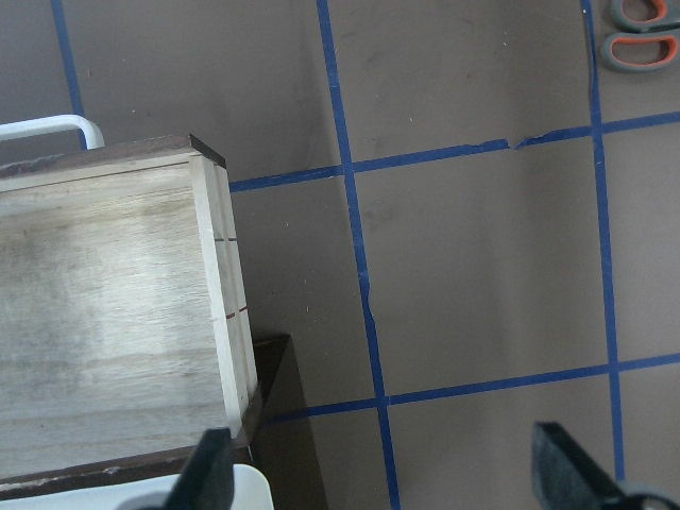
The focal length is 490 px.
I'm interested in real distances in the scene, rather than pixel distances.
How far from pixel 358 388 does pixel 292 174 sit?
224 millimetres

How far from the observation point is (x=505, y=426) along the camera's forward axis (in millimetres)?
508

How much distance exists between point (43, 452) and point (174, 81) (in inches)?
13.08

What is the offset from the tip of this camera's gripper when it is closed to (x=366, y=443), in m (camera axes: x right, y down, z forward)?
(0.013, 0.136, 0.351)

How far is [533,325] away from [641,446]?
178mm

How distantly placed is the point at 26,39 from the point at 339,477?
0.525 meters

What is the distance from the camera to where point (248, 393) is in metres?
0.347

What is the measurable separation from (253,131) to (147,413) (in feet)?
0.862

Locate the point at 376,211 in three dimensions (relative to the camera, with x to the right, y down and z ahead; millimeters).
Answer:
(34, -43, 476)

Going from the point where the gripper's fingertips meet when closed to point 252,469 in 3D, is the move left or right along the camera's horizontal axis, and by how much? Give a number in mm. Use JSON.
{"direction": "left", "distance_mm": 64}

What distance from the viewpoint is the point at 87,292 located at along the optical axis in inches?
14.64

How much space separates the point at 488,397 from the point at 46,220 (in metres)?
0.431

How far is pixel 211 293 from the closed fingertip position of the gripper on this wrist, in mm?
191

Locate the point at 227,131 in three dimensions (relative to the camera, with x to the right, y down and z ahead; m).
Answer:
(-0.107, -0.119, 0.465)

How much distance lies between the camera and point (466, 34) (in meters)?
0.450

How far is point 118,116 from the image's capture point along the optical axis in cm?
46.4

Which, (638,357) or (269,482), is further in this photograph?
(638,357)

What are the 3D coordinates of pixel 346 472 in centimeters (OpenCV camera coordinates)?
(0.6, 22.6, 51.7)

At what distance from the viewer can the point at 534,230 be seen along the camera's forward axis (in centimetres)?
47.7

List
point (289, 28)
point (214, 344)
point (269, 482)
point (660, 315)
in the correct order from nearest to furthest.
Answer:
point (269, 482), point (214, 344), point (289, 28), point (660, 315)

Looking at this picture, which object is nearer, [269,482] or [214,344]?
[269,482]

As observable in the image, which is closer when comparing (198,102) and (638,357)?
(198,102)

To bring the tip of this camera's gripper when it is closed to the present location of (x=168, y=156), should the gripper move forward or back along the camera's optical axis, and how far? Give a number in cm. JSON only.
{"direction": "forward", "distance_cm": 15.1}

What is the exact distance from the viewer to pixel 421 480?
0.518 m

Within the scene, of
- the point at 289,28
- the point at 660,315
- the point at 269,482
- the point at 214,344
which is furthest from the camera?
the point at 660,315

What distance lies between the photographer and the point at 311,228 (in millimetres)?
479

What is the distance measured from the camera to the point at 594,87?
0.457 m
